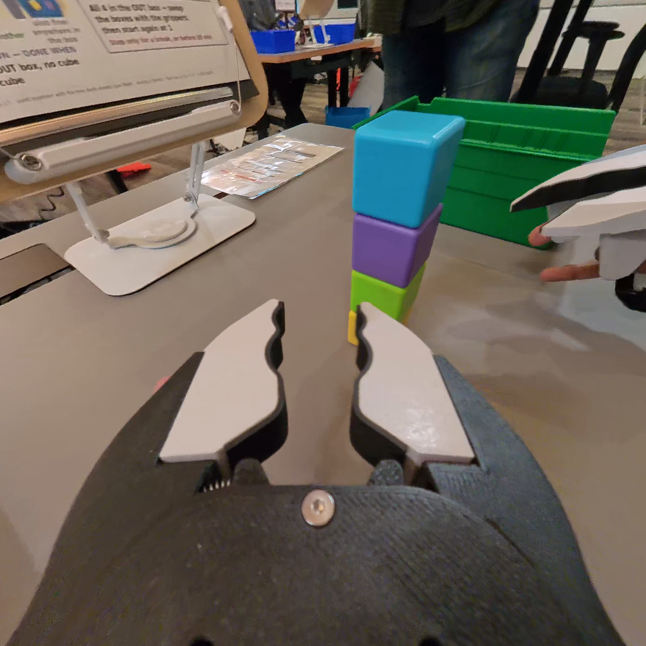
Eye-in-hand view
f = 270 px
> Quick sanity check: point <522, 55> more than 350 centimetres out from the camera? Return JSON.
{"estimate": true}
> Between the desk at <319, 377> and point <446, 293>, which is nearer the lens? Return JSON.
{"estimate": "desk at <319, 377>"}
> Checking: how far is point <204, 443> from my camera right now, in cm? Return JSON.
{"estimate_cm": 6.5}
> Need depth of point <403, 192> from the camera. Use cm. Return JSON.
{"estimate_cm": 13.4}
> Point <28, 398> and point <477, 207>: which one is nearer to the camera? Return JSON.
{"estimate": "point <28, 398>"}
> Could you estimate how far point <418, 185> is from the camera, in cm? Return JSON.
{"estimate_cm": 12.8}
